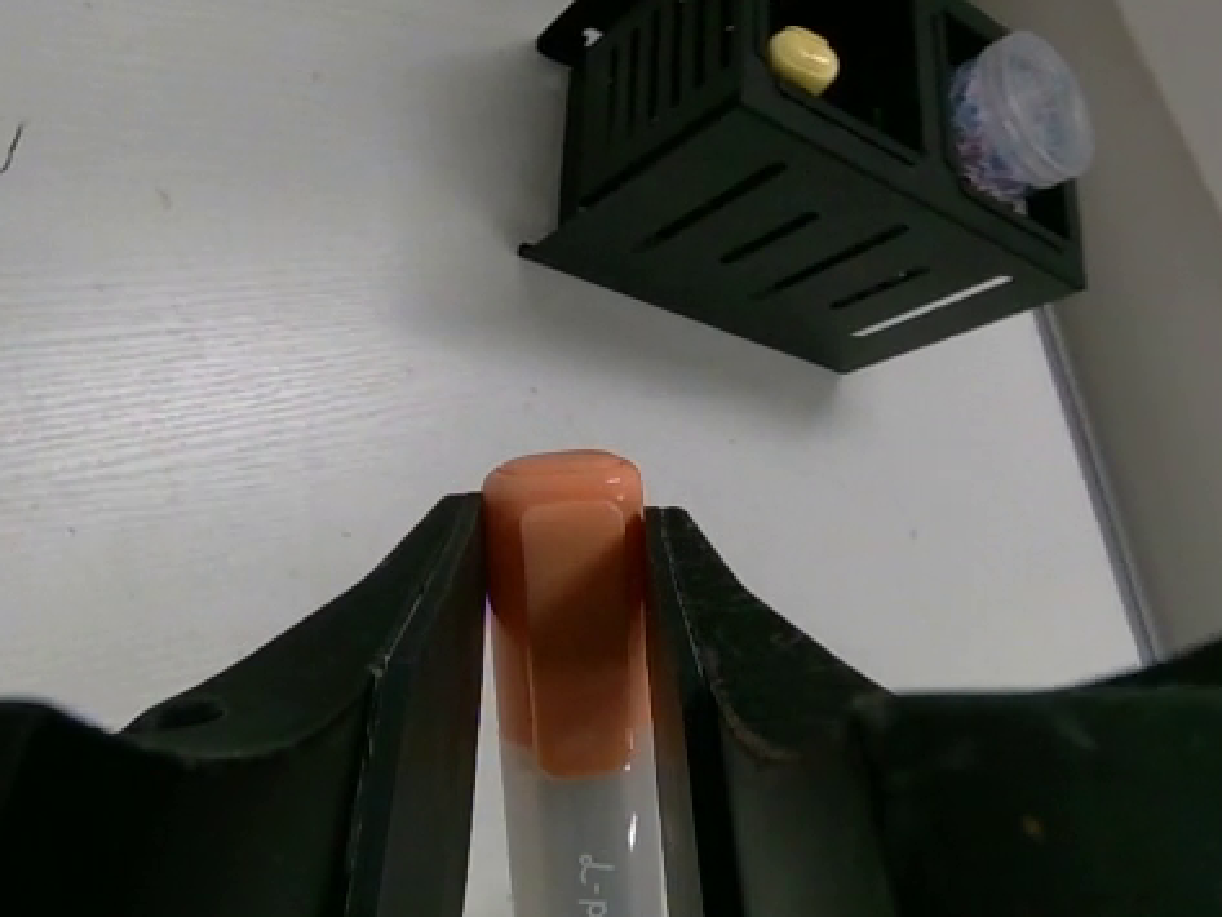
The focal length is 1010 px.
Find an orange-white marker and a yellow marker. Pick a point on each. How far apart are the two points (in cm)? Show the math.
Orange-white marker: at (561, 512), depth: about 13.9 cm
Yellow marker: at (802, 60), depth: about 31.4 cm
Difference in the image plane: about 14.1 cm
Depth difference = 31.4 - 13.9 = 17.5 cm
Distance = sqrt(difference in the image plane^2 + depth difference^2) = sqrt(14.1^2 + 17.5^2) = 22.5 cm
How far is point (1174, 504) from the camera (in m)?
0.640
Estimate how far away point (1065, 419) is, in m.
0.634
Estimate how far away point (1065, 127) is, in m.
0.382
